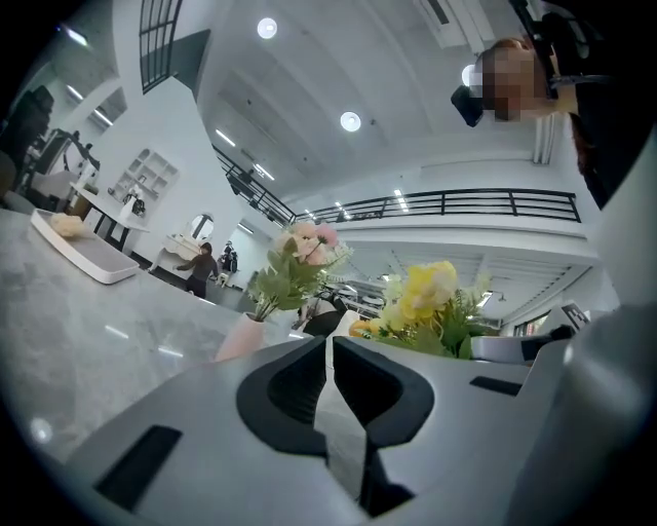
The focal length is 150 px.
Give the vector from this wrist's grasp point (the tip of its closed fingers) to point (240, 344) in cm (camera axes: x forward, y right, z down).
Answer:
(7.9, -13.5, 6.6)

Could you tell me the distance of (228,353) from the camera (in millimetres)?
179

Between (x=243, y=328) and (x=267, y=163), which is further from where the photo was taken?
(x=267, y=163)

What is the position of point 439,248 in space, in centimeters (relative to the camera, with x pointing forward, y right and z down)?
(227.2, 184.0, -22.3)

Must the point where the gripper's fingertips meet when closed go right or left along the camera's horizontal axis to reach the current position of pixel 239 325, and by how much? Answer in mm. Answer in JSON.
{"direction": "left", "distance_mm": 142}

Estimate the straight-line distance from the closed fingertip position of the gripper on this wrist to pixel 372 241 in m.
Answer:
3.027

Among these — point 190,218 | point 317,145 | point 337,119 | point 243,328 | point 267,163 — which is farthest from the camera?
point 267,163

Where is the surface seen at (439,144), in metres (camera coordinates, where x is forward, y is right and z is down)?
(3.100, 3.010, -3.208)

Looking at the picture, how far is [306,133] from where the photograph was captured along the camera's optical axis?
4679 millimetres

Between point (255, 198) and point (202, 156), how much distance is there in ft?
9.394

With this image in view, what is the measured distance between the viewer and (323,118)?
403.6 cm

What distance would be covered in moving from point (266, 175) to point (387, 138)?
6.026 m

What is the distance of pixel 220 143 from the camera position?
554.4cm

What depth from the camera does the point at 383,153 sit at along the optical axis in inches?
168.95

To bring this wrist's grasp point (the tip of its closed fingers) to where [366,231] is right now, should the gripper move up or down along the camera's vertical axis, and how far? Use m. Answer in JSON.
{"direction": "up", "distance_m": 0.670}

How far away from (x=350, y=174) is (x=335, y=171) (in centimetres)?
81.5

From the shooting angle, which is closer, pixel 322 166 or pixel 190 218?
pixel 190 218

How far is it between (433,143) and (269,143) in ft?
20.075

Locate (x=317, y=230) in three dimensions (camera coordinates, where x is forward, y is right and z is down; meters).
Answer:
(0.264, -0.021, -0.053)

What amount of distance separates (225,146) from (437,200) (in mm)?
9071

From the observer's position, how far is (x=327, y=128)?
14.266ft

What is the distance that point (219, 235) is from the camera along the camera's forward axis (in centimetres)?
302.2

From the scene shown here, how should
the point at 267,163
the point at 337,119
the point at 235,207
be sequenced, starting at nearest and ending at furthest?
1. the point at 235,207
2. the point at 337,119
3. the point at 267,163

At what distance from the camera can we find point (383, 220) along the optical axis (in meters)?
2.892

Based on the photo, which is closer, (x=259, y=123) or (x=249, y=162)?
(x=259, y=123)

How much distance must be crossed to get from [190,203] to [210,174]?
31.16 inches

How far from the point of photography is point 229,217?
10.335ft
